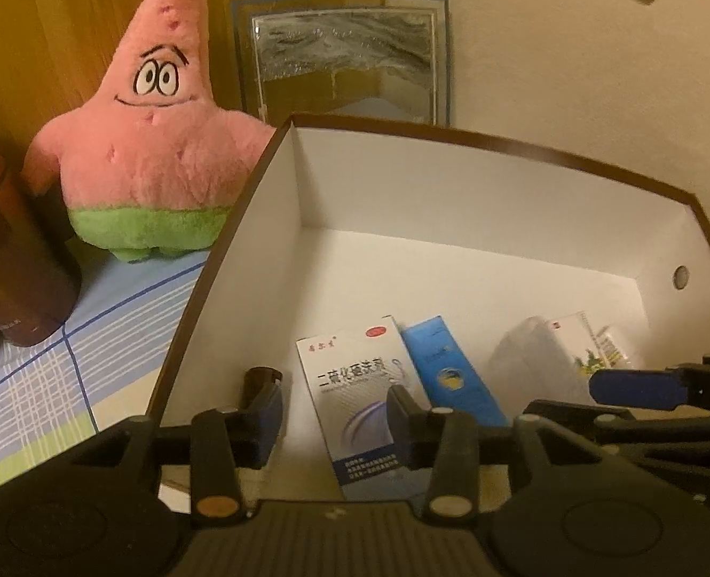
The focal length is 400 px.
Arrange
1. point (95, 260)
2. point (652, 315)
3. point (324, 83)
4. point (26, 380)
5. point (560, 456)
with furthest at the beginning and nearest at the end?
point (324, 83) > point (95, 260) > point (652, 315) > point (26, 380) > point (560, 456)

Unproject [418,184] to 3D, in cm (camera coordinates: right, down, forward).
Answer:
(4.8, -7.9, 29.4)

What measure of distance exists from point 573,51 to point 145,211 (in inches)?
15.15

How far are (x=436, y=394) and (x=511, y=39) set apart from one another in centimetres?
33.9

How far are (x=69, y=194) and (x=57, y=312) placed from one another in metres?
0.105

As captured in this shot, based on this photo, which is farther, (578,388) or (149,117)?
(149,117)

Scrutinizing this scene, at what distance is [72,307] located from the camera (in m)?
0.290

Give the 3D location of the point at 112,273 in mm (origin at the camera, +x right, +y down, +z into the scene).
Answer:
(-221, -15, 316)

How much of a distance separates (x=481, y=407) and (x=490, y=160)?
0.557ft

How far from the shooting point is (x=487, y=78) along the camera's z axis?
1.209 feet

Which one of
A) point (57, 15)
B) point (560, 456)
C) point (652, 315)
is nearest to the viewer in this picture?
point (560, 456)

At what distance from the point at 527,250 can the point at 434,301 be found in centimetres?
10.3

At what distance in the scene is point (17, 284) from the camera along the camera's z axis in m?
0.232

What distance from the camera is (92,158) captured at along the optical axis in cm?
23.1

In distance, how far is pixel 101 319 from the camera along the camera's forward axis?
0.945 feet

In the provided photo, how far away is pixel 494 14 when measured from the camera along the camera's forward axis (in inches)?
12.30

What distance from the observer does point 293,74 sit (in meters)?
0.346

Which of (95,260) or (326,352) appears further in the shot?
(95,260)

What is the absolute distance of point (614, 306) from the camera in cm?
31.0

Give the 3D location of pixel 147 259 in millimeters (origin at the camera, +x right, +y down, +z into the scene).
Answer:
(-188, -27, 326)

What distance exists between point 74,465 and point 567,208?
332mm

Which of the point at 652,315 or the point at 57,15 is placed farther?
the point at 652,315

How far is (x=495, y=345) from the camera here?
28.6cm
